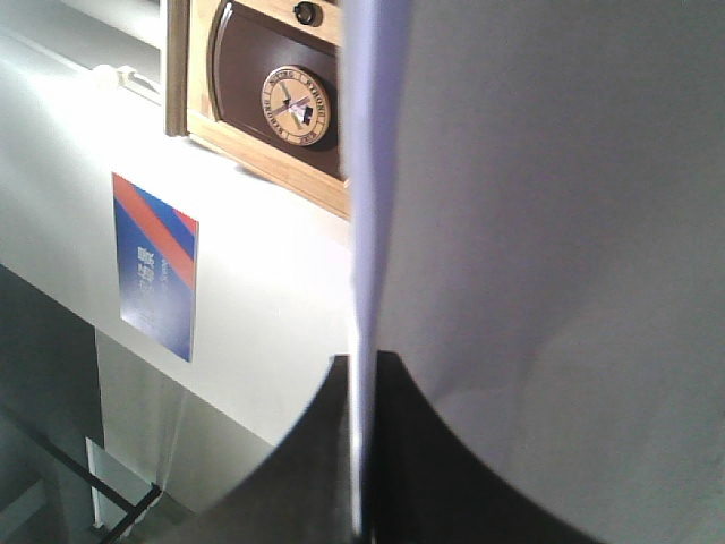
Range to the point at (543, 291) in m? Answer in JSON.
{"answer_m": 0.276}
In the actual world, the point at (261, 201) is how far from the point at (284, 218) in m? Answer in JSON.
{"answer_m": 0.070}
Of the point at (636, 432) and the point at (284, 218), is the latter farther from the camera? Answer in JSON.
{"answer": true}
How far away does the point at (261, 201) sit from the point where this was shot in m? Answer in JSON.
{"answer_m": 1.267}
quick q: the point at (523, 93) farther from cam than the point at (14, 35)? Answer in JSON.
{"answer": false}
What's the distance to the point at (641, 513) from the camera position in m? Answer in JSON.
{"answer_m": 0.338}
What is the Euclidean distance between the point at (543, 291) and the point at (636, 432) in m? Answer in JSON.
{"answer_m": 0.121}
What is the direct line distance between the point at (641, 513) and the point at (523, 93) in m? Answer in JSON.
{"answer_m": 0.259}
